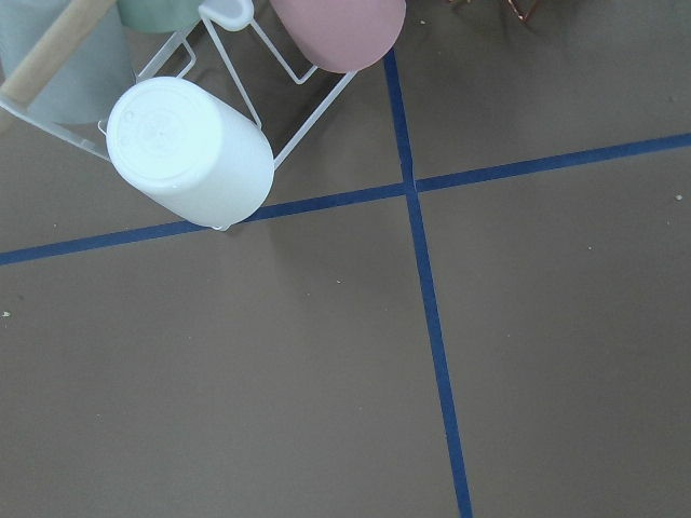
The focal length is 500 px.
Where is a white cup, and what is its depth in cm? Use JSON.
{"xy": [190, 151], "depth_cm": 23.8}
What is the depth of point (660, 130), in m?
0.38
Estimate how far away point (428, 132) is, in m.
0.39
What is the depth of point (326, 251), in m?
0.40
